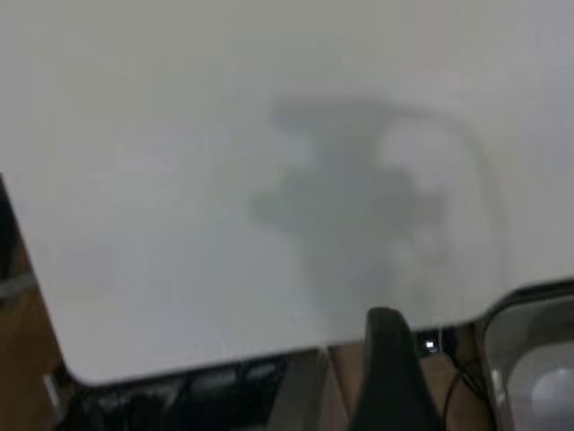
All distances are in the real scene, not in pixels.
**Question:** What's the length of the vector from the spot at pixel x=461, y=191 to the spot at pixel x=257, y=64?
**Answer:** about 8.1 in

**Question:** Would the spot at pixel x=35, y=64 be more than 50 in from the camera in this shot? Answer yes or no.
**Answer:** no

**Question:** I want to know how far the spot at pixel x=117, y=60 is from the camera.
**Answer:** about 19.2 in

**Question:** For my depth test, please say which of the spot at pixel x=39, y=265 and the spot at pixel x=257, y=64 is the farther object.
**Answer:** the spot at pixel x=39, y=265

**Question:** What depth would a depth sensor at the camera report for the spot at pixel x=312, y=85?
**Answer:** about 18.5 in

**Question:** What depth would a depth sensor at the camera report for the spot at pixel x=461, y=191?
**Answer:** about 18.7 in

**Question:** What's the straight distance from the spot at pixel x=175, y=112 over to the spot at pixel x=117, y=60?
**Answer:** about 2.6 in

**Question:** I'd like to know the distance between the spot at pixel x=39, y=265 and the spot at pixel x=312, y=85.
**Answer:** about 12.5 in

